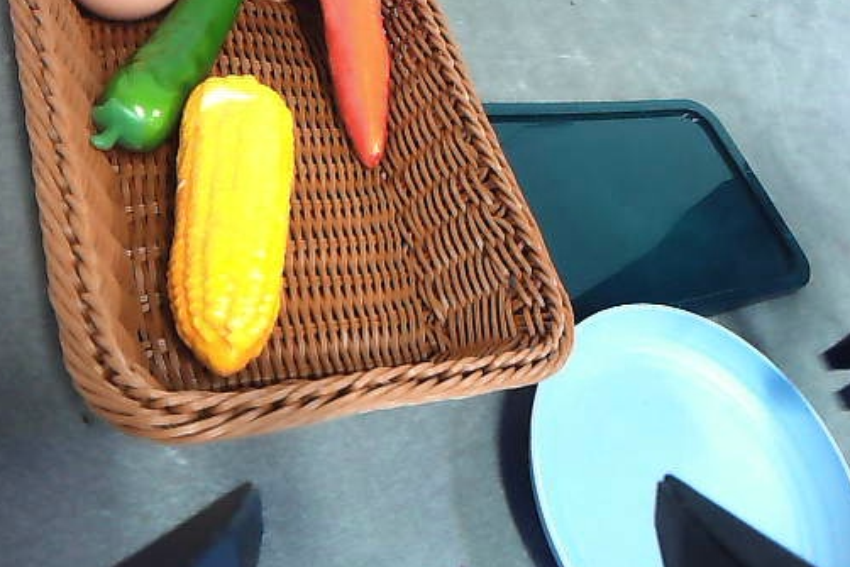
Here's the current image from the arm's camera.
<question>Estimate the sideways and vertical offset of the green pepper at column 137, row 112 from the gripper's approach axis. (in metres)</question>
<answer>0.134 metres left, 0.038 metres up</answer>
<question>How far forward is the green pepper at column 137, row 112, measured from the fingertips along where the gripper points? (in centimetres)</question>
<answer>22.2 centimetres</answer>
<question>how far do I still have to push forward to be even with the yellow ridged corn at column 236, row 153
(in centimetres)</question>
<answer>21.0 centimetres</answer>
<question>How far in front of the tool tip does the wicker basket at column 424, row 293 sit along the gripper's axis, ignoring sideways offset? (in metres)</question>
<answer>0.249 metres</answer>
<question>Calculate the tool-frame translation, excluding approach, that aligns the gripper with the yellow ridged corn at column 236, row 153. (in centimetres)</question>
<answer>9.2 centimetres left, 2.4 centimetres up</answer>
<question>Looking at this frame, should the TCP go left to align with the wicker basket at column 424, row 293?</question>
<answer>yes</answer>
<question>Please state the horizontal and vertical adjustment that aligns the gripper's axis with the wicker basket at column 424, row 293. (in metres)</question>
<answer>0.019 metres left, 0.050 metres down</answer>
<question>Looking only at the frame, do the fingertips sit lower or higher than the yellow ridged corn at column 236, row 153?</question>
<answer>lower</answer>
